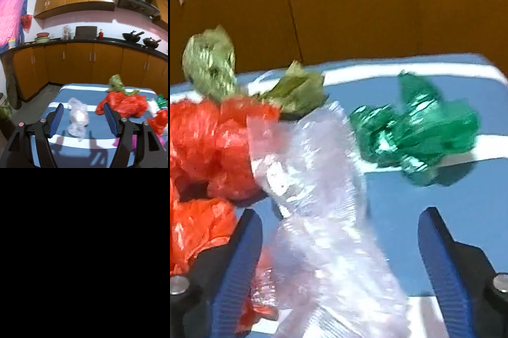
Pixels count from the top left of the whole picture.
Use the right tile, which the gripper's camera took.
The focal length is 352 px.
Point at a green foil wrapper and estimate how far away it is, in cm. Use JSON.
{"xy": [415, 129], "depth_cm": 23.9}
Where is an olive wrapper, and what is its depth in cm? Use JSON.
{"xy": [212, 60], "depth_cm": 34.3}
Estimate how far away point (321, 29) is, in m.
1.047
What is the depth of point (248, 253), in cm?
10.0
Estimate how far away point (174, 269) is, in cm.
14.5
